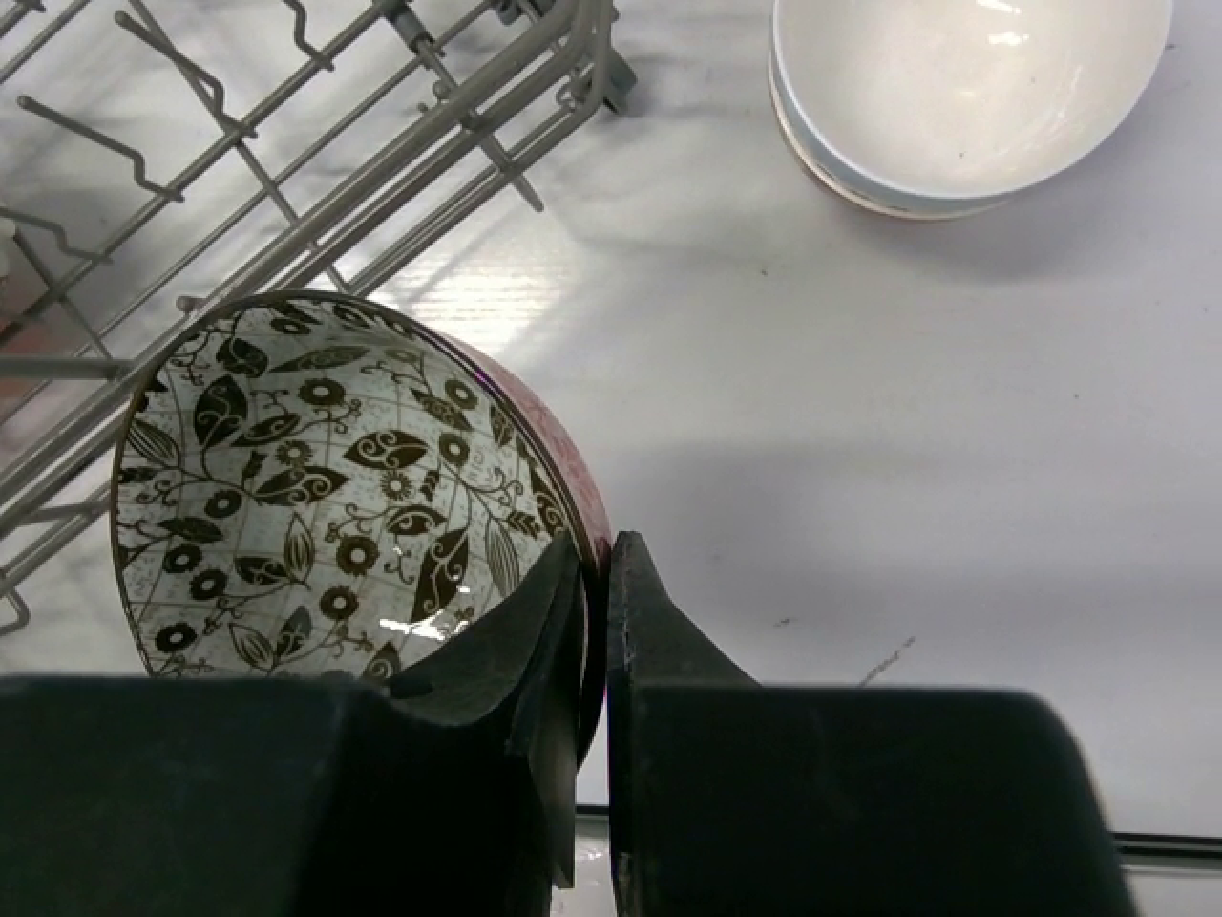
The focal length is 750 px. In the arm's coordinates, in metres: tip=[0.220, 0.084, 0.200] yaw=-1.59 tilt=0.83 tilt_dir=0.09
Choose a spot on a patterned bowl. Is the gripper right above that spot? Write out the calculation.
Patterned bowl: pixel (337, 488)
Spot straight below the gripper: (675, 472)
Error right in the image ≈ -0.073 m
Error up in the image ≈ 0.009 m (measured parallel to the ground, though from here the point appears below the landing spot)
Image right, in the arm's axes = (cos(yaw), sin(yaw)) = (cos(-1.59), sin(-1.59)) = (-0.019, -1.000)
Image up, in the arm's axes = (-sin(yaw), cos(yaw)) = (1.000, -0.019)
Move = error right · image right + error up · image up = -0.073 · (-0.019, -1.000) + 0.009 · (1.000, -0.019) = (0.010, 0.073) m
New position = tip + move = (0.220, 0.084) + (0.010, 0.073) = (0.230, 0.157) m
Distance to move = √(0.010² + 0.073²) = 0.074 m
Lined up (within 0.02 m)? 0.074 ≥ 0.02, so no
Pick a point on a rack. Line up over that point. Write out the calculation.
Rack: pixel (537, 86)
Spot straight below the gripper: (675, 472)
Error right in the image ≈ -0.026 m
Error up in the image ≈ 0.115 m
Image right, in the arm's axes = (cos(yaw), sin(yaw)) = (cos(-1.59), sin(-1.59)) = (-0.019, -1.000)
Image up, in the arm's axes = (-sin(yaw), cos(yaw)) = (1.000, -0.019)
Move = error right · image right + error up · image up = -0.026 · (-0.019, -1.000) + 0.115 · (1.000, -0.019) = (0.115, 0.024) m
New position = tip + move = (0.220, 0.084) + (0.115, 0.024) = (0.335, 0.108) m
Distance to move = √(0.115² + 0.024²) = 0.117 m
Lined up before moving (within 0.02 m)? 0.117 ≥ 0.02, so no
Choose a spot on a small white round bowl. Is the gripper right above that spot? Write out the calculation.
Small white round bowl: pixel (927, 109)
Spot straight below the gripper: (675, 472)
Error right in the image ≈ 0.103 m
Error up in the image ≈ 0.149 m
Image right, in the arm's axes = (cos(yaw), sin(yaw)) = (cos(-1.59), sin(-1.59)) = (-0.019, -1.000)
Image up, in the arm's axes = (-sin(yaw), cos(yaw)) = (1.000, -0.019)
Move = error right · image right + error up · image up = 0.103 · (-0.019, -1.000) + 0.149 · (1.000, -0.019) = (0.147, -0.106) m
New position = tip + move = (0.220, 0.084) + (0.147, -0.106) = (0.367, -0.022) m
Distance to move = √(0.147² + (-0.106)²) = 0.181 m
Lined up (within 0.02 m)? 0.181 ≥ 0.02, so no
